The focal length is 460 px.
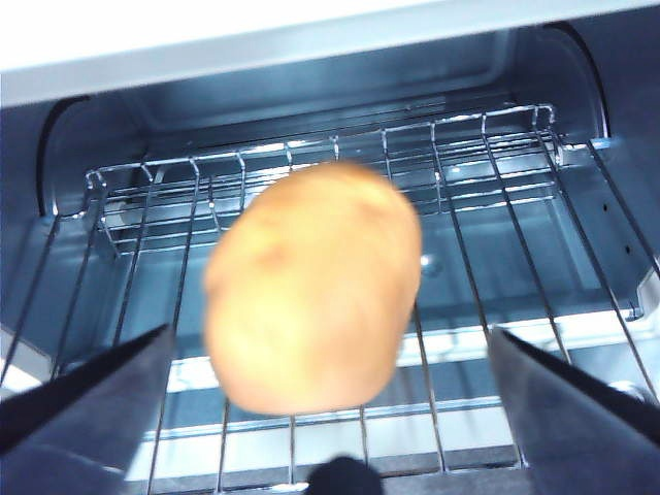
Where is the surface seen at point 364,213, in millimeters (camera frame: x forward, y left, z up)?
(135, -8, 9)

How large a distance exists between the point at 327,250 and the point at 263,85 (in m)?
0.206

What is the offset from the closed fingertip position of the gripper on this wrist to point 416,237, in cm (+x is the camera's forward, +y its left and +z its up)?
(1.0, -2.4, 2.8)

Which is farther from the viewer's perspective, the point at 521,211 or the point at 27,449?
the point at 521,211

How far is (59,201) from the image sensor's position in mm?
229

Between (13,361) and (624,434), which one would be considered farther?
(13,361)

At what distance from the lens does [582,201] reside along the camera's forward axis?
0.235 metres

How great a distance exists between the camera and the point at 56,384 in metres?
0.092

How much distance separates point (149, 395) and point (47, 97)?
0.227 ft

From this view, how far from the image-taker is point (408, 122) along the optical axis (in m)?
0.290

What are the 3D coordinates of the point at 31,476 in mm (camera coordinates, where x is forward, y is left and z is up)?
(75, 50, -38)

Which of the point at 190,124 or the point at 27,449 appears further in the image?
the point at 190,124

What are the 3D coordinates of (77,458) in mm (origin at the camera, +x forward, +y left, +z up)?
(87, 49, -40)

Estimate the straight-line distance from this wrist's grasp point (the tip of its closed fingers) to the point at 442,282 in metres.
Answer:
0.111

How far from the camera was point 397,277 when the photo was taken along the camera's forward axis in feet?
0.436

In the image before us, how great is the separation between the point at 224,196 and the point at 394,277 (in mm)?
179

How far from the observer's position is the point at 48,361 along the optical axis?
7.91 inches

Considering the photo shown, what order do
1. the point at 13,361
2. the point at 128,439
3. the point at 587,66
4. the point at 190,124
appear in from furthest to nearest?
the point at 190,124 → the point at 587,66 → the point at 13,361 → the point at 128,439

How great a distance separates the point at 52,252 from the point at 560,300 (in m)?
0.237

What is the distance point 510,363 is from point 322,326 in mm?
49

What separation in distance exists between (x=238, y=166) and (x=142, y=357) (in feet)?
0.675

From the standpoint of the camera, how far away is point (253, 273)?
12.5cm

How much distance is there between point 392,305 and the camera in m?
0.131

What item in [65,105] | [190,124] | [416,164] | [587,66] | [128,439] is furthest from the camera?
[190,124]

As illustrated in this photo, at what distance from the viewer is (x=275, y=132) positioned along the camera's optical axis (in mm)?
311

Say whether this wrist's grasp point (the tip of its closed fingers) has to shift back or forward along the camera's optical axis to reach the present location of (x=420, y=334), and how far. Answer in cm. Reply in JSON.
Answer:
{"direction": "forward", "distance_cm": 6.6}

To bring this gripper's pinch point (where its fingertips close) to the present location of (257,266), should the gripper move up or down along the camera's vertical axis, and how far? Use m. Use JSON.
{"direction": "up", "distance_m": 0.020}
